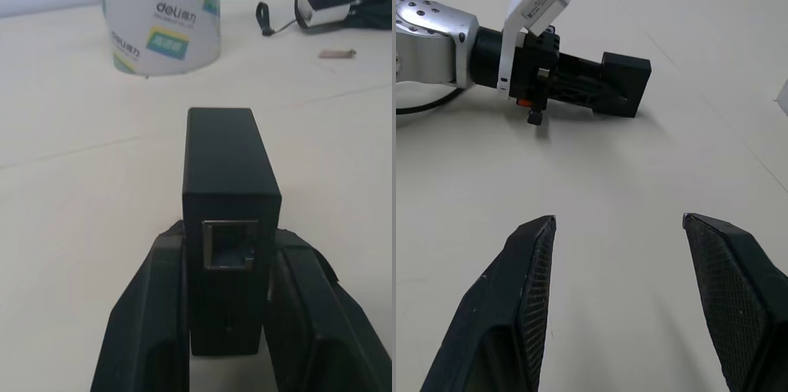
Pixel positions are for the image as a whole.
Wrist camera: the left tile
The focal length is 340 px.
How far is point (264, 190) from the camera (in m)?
0.07
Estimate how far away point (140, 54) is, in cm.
26.3
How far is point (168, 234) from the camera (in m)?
0.09
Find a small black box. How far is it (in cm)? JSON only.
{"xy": [229, 213], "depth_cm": 7.0}
